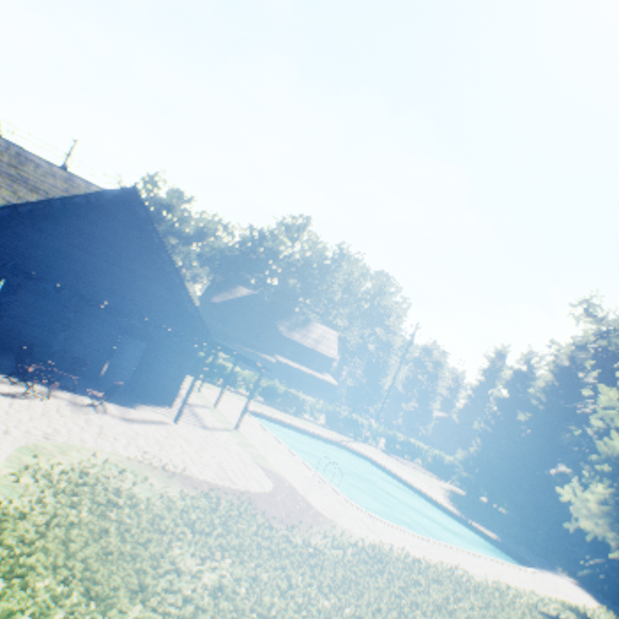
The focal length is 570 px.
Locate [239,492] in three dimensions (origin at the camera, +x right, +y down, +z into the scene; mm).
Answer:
(-1885, 5194, 16031)

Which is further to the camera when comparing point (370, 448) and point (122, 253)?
point (370, 448)

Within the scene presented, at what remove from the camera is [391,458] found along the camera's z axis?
146ft

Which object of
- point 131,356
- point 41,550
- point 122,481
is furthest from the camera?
point 131,356

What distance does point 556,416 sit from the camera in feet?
120

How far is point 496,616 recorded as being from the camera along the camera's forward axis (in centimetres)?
1364

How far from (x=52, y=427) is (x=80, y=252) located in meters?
10.4

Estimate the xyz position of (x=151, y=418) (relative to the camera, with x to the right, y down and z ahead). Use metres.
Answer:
(-5.65, 4.06, 21.41)

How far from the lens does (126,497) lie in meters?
12.0

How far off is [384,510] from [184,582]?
2801 centimetres

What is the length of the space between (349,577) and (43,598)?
692 centimetres

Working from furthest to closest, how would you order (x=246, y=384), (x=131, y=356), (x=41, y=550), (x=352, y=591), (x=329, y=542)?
(x=246, y=384) > (x=131, y=356) > (x=329, y=542) > (x=352, y=591) > (x=41, y=550)

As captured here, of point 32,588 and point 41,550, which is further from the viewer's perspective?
point 41,550

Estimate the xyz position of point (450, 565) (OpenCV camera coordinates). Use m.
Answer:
(4.54, 8.24, 17.34)

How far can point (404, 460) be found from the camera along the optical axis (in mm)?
47545

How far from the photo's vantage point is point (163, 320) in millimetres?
25052

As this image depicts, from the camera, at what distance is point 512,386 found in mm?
40770

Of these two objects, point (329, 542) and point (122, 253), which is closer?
point (329, 542)

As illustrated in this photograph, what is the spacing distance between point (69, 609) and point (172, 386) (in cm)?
1826

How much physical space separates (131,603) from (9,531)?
88.2 inches

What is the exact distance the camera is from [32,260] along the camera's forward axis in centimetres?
2333

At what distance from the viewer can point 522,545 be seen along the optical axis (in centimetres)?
2758

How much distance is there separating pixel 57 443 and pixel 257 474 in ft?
23.0
